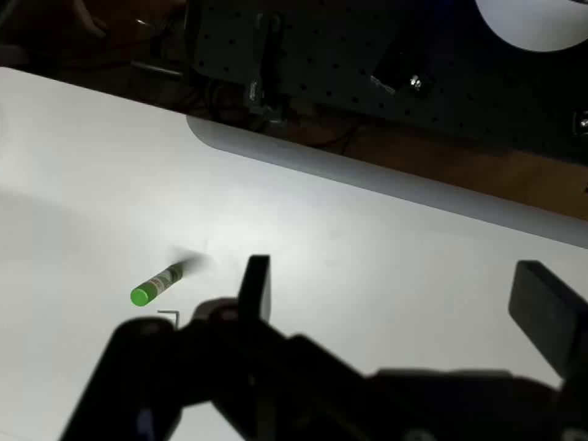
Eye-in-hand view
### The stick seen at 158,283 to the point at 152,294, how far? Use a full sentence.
As the crow flies, the stick seen at 158,283 to the point at 152,294 is 2.1 centimetres.

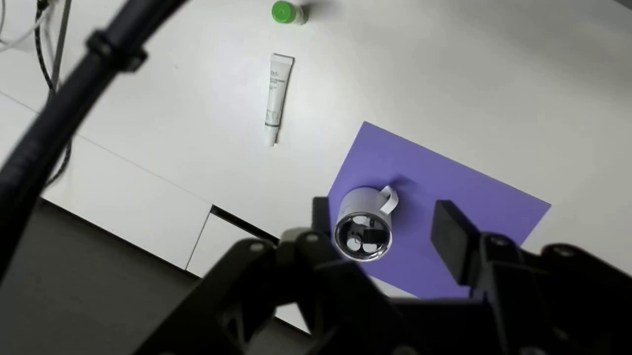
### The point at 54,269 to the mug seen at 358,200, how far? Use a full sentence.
As the crow flies, the point at 54,269 to the mug seen at 358,200 is 56.1 centimetres.

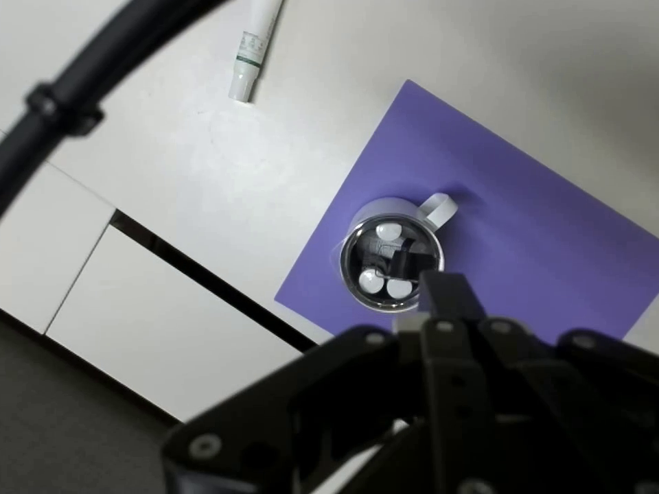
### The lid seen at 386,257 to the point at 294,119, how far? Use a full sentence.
As the crow flies, the lid seen at 386,257 to the point at 294,119 is 16.6 centimetres.

